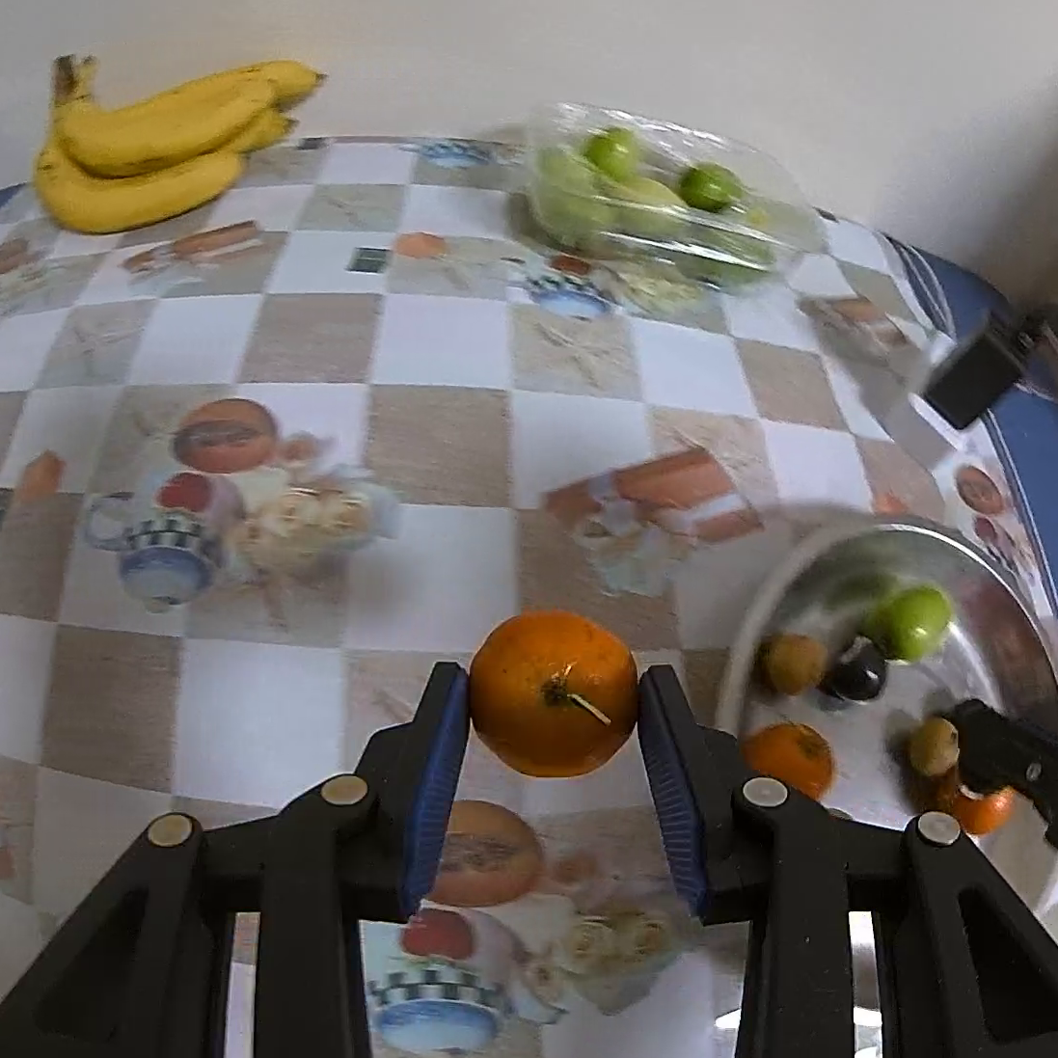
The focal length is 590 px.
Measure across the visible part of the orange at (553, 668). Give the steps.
Real span ≈ 3.5 cm
Edge pixels: (553, 610), (553, 776)
Apparent span = 776 - 610 = 166 px
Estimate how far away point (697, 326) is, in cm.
31.9
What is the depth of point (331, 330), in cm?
26.8
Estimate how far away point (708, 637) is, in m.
0.236
